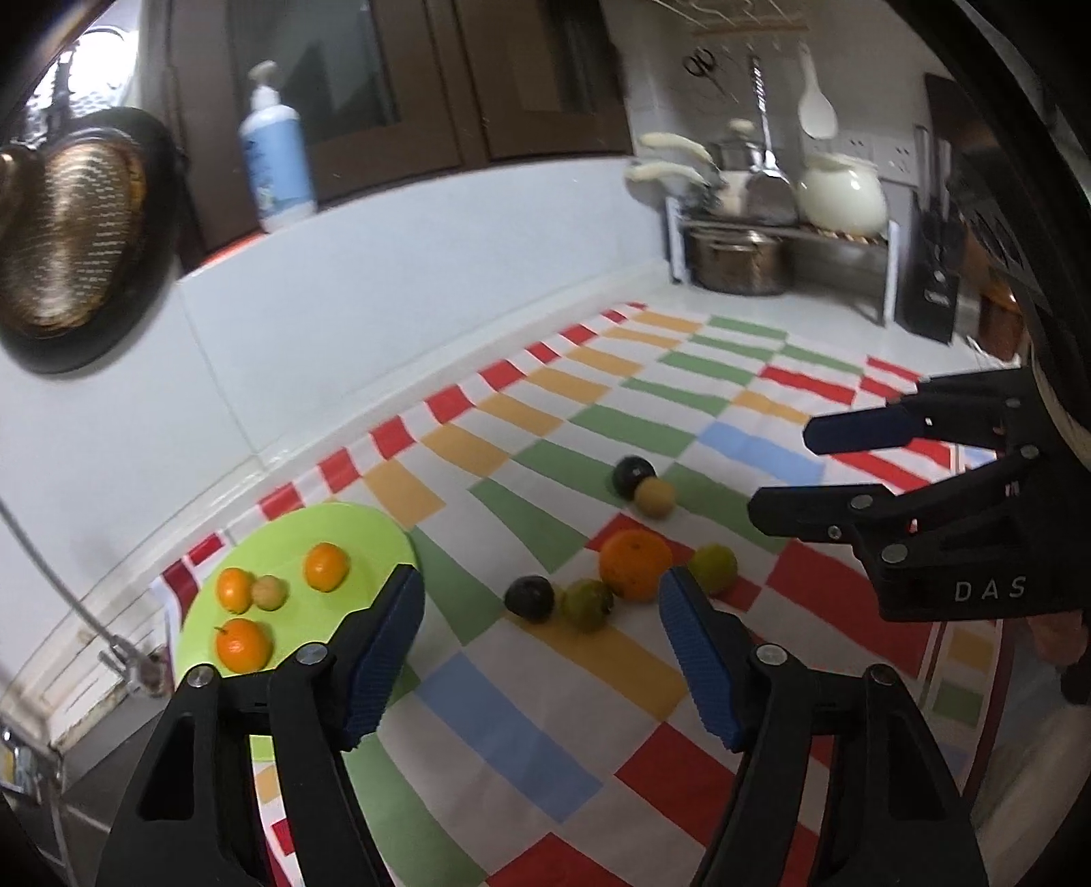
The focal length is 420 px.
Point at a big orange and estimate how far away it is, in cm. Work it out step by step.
Position in the image: (634, 559)
Edge pixels: (616, 593), (649, 532)
Span in the image = √((649 − 616)² + (593 − 532)²) = 69 px
Real span ≈ 3.8 cm
Distance from the camera = focal length × real span / span in the image = 420 × 3.8 / 69 = 23.1 cm
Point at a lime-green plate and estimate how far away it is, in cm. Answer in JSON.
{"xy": [373, 540], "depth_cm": 28.5}
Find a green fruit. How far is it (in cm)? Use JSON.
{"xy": [714, 565], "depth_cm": 21.0}
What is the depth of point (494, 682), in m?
0.20
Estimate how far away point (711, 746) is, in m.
0.15
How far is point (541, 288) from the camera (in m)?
0.53
